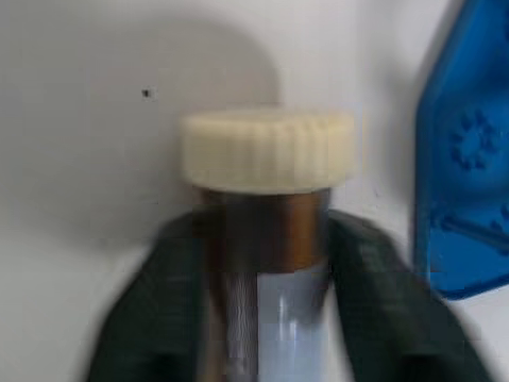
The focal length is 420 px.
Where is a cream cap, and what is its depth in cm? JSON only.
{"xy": [255, 150], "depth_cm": 7.5}
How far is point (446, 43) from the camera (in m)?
0.116
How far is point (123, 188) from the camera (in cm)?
9.9
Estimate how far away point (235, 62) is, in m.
0.099
